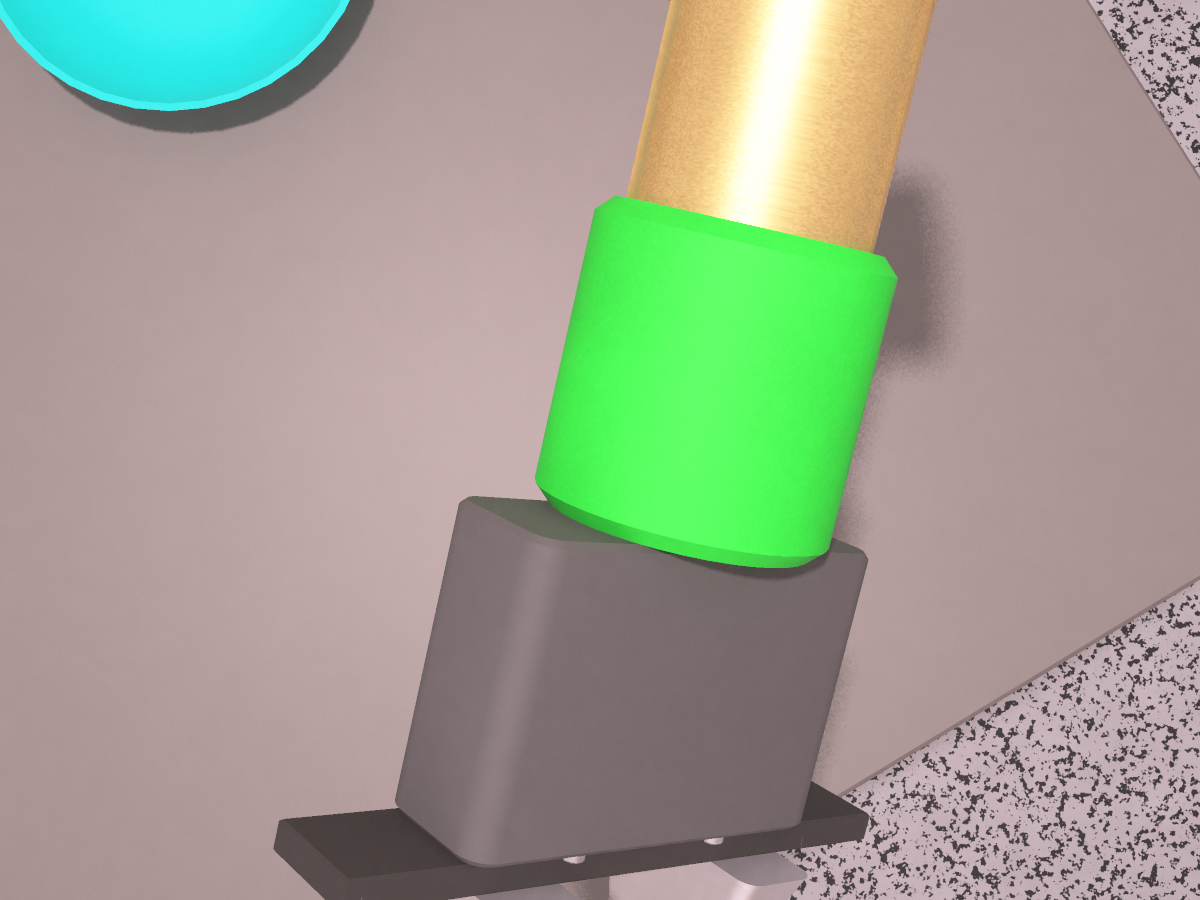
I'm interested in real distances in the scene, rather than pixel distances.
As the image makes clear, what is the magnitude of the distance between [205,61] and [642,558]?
45.2 centimetres

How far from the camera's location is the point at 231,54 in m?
0.635

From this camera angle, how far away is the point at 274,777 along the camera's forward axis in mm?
621

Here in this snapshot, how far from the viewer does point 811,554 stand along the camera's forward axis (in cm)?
26.2

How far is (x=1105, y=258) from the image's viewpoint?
25.09 inches

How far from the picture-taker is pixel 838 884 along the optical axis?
57.56 inches

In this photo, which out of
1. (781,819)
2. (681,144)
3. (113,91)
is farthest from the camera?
(113,91)

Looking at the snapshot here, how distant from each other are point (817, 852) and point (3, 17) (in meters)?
1.109

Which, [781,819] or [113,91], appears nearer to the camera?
[781,819]

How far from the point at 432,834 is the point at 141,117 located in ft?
1.520

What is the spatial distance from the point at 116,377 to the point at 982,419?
35.5 cm

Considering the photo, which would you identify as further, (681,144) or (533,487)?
(533,487)

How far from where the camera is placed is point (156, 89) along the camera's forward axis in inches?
24.44

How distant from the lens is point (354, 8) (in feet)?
2.117

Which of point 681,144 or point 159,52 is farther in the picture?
point 159,52

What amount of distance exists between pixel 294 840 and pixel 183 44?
0.470 meters

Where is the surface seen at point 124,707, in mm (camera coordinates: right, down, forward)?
(-191, 104, 623)

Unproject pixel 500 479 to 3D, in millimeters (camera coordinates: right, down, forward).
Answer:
(-41, 12, 630)

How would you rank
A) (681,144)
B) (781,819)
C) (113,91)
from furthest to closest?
(113,91)
(781,819)
(681,144)

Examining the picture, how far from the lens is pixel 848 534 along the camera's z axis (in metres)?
0.629

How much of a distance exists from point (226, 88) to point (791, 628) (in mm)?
420

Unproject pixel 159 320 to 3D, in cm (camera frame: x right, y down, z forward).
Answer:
(-18.1, -5.3, 63.5)

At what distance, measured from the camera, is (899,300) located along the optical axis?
2.086 ft
